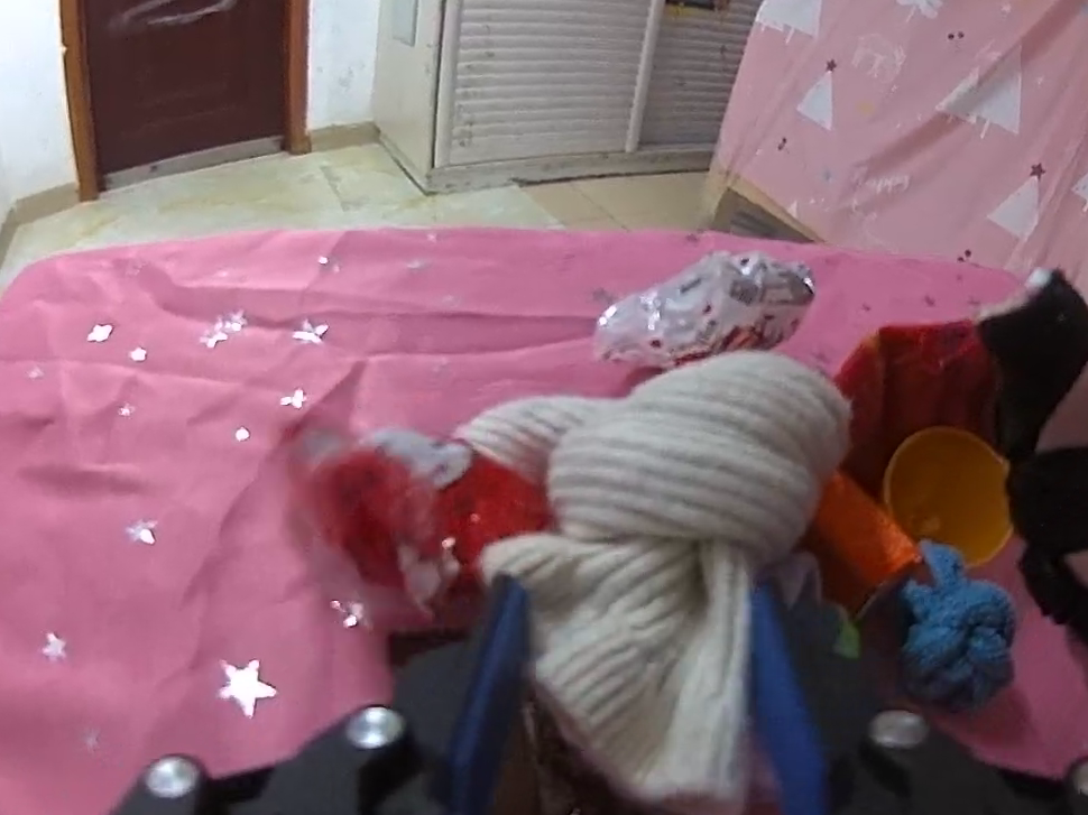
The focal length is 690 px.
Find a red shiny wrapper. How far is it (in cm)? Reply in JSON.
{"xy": [413, 513], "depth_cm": 12.5}
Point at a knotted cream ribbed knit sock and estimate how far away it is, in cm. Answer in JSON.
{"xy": [682, 501], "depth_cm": 11.3}
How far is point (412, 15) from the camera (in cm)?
178.2
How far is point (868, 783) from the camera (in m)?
0.07
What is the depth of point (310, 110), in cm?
216.4
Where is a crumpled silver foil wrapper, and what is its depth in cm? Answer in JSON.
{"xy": [706, 311], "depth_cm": 20.1}
